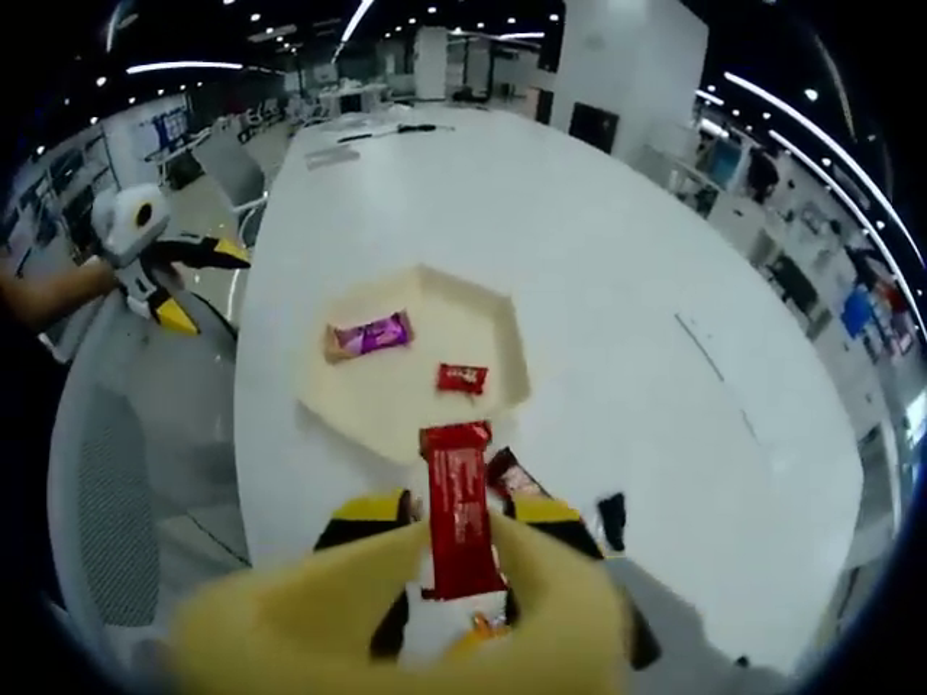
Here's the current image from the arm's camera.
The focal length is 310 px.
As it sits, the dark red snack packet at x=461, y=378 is 2.0 centimeters tall.
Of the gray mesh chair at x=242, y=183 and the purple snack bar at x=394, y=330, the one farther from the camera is the gray mesh chair.
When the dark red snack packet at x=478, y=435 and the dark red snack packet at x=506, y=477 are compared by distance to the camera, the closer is the dark red snack packet at x=478, y=435.
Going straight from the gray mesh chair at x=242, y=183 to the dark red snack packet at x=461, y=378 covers 145.2 centimeters.
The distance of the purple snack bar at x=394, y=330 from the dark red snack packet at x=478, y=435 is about 18.1 centimeters.
